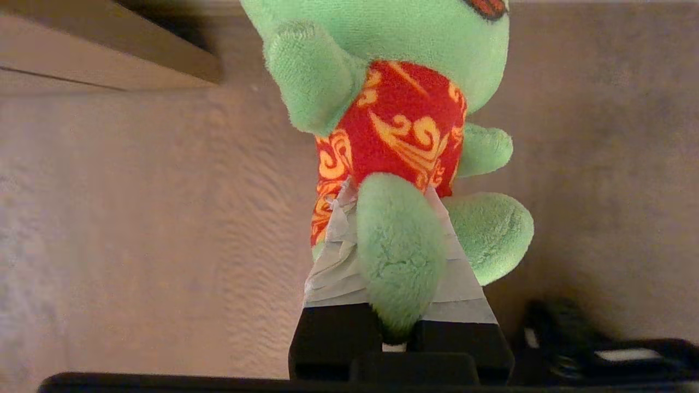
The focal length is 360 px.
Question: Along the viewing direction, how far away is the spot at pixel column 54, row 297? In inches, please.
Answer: About 26.7 in.

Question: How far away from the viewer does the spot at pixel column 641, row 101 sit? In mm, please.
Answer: About 620 mm.

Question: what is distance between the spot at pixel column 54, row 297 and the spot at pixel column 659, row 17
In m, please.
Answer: About 1.208 m.

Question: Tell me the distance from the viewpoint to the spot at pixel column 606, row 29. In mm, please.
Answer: About 596 mm.

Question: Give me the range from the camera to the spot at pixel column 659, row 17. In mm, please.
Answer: About 594 mm.

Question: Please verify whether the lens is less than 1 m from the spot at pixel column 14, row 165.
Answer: Yes.

